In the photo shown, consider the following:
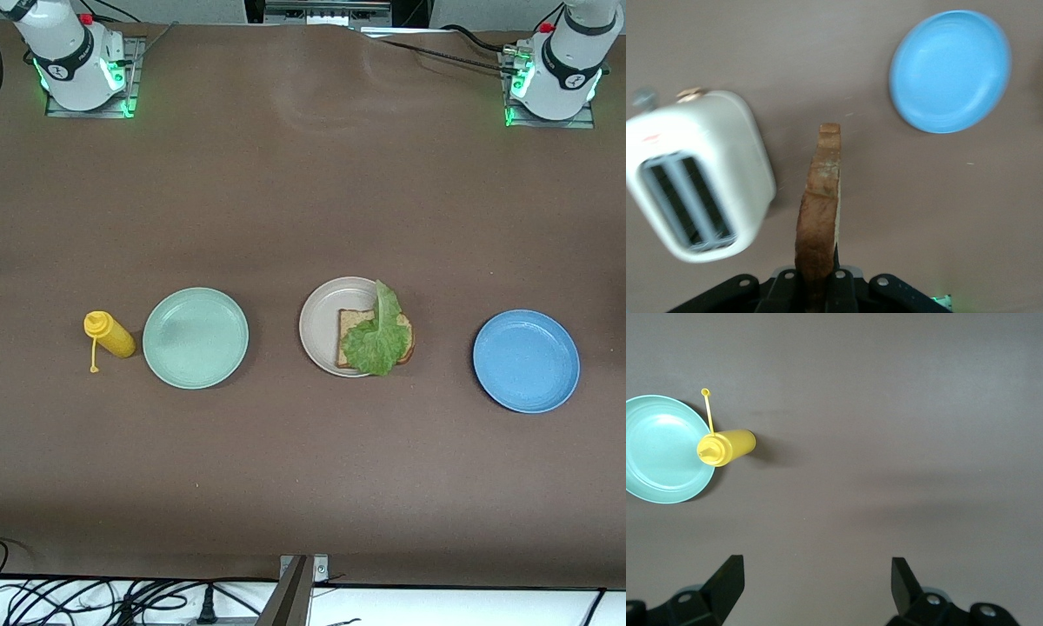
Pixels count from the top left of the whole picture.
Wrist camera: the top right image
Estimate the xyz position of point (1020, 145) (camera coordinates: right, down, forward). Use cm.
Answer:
(37.2, -2.9, 50.4)

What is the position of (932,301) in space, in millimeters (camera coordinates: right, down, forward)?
(37, 55, 97)

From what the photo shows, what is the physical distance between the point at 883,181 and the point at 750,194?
0.27m

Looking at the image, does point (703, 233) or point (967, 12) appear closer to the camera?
point (703, 233)

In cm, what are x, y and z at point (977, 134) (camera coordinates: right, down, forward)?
(27.6, -4.8, 49.1)

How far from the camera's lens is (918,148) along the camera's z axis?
49.5 cm

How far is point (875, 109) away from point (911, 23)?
0.496 ft

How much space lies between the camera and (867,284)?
4.60 inches

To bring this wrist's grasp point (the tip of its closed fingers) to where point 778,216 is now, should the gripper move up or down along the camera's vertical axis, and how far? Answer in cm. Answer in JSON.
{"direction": "down", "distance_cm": 5.8}

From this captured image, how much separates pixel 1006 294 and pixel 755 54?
817 mm

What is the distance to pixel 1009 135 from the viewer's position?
1.626ft

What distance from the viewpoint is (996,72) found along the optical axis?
43.2cm

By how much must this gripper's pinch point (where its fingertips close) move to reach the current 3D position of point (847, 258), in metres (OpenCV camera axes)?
(0.035, 0.165, 0.417)

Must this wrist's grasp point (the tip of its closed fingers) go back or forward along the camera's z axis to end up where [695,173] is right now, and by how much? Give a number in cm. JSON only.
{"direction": "forward", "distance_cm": 16.8}

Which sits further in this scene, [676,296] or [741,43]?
[676,296]

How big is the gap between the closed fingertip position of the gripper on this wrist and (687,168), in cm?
24.8

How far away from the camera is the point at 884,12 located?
0.41 m

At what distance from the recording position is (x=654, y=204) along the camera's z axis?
33.0cm

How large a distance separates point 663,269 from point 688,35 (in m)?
0.50

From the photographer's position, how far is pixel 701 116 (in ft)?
1.02

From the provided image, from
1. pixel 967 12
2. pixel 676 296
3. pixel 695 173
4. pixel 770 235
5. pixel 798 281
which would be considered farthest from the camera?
pixel 676 296

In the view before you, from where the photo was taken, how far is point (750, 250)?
1.839 feet

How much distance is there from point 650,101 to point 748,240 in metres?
0.22

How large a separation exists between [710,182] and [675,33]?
10.35 inches

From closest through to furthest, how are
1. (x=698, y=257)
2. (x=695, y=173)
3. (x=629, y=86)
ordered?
(x=695, y=173) < (x=698, y=257) < (x=629, y=86)

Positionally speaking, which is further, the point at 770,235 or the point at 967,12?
the point at 770,235

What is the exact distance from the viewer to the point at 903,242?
1.880 ft
